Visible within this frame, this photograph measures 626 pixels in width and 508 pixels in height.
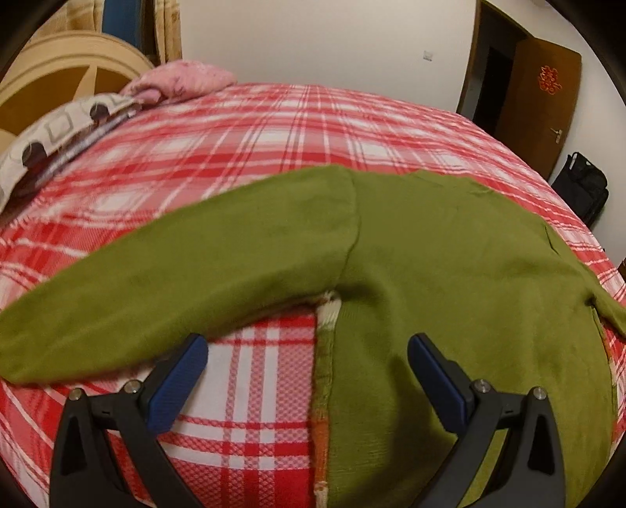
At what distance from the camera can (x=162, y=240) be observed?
16.3 centimetres

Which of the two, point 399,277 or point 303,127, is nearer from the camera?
point 399,277

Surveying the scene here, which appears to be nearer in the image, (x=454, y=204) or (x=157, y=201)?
(x=157, y=201)

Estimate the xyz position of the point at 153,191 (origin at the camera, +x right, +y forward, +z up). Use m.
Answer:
(-0.175, 0.224, 0.085)

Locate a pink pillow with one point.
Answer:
[184,78]

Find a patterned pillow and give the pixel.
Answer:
[59,133]

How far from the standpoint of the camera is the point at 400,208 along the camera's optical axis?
217 millimetres

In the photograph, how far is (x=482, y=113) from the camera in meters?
2.549

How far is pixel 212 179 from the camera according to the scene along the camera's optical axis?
242 millimetres

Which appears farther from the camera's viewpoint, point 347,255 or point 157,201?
point 157,201

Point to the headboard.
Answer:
(59, 67)

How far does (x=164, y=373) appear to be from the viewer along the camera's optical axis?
73mm

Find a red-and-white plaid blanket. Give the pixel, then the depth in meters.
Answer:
[274, 129], 0.357 meters

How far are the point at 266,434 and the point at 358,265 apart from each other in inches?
4.13

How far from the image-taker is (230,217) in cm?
18.4

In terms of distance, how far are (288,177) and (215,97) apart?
2.365 ft

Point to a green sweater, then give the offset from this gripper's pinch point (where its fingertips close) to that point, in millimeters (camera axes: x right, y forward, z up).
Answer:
(450, 254), offset (121, 43, 44)

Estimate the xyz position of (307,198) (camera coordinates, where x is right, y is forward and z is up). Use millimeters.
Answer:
(1, 209, 61)

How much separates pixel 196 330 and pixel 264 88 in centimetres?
102.8

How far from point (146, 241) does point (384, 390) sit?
193 millimetres

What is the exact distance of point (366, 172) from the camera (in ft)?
0.867

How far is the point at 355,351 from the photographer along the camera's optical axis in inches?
4.54
